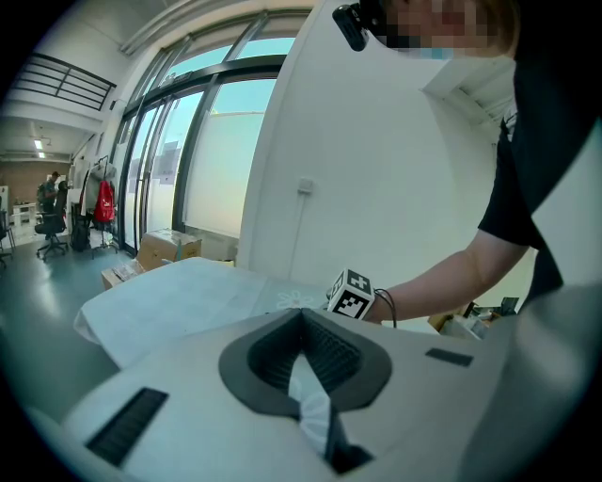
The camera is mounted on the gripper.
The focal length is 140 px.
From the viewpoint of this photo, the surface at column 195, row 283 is 46.2 cm away.
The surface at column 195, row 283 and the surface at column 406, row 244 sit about 122.2 cm from each other.
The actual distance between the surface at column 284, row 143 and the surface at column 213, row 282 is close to 90.2 cm.
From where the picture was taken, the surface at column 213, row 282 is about 50.5 cm away.
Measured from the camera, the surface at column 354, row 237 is 88.7 cm away.
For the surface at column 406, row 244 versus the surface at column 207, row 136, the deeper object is the surface at column 207, row 136.
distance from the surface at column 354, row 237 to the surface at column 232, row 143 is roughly 141.0 cm
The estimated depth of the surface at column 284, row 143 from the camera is 82.4 cm.
